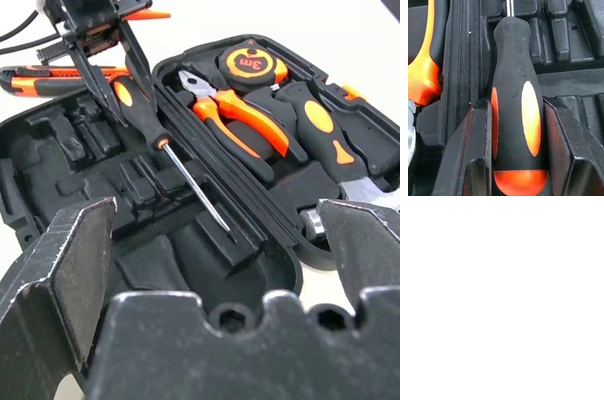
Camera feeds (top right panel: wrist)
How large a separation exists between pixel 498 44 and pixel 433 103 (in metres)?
0.05

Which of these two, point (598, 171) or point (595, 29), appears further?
point (595, 29)

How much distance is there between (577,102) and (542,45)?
0.128 feet

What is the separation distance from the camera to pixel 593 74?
119mm

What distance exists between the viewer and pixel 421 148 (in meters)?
0.10

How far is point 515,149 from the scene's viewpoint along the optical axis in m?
0.07

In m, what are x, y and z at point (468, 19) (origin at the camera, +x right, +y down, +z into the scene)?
(-0.023, -0.048, 0.117)

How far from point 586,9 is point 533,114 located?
0.08 m

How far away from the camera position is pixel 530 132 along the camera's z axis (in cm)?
7.3

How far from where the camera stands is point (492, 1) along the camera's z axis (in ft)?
0.42

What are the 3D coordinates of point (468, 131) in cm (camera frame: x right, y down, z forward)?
(-1.2, 1.1, 6.6)

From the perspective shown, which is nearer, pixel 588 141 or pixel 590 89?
pixel 588 141

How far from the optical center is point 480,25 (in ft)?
0.39

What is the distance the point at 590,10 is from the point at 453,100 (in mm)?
95

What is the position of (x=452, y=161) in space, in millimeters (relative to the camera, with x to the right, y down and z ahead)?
(-15, 18, 57)

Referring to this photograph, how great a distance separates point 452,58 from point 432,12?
3.7cm

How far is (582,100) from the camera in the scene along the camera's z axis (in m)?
0.11

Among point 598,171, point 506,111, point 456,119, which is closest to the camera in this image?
point 598,171

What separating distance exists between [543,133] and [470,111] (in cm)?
2.9

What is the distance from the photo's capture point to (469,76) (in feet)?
0.35

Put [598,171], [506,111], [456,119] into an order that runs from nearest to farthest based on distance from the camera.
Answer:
[598,171], [506,111], [456,119]

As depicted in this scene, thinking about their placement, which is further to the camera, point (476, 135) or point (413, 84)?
point (413, 84)

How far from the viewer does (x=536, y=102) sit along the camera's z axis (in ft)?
0.26
